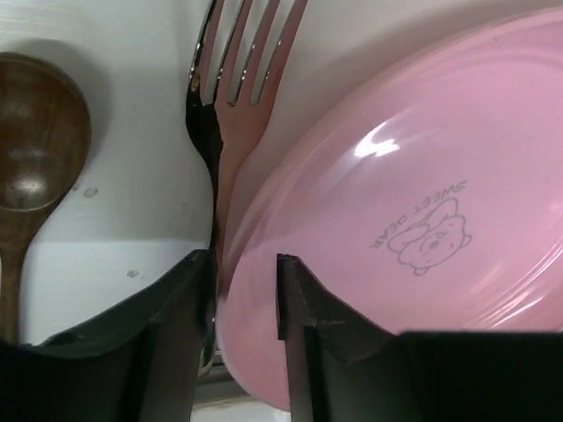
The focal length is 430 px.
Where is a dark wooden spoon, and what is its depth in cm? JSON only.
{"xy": [18, 117], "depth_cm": 9.8}
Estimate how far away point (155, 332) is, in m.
0.079
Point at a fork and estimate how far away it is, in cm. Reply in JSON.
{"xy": [227, 122], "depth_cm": 12.8}
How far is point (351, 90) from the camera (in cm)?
13.4
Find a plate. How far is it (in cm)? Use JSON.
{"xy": [443, 199], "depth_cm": 16.4}
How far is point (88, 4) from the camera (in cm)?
10.1
